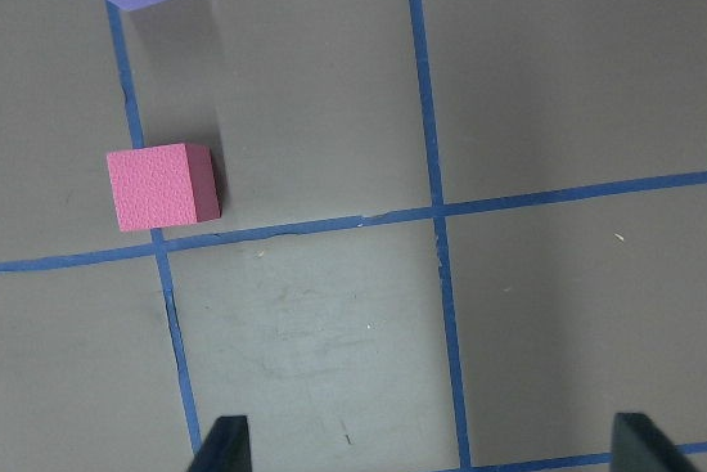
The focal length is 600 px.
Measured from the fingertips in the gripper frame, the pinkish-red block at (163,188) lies 18 cm left, 4 cm up and 29 cm forward.
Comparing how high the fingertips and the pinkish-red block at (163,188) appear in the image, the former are lower.
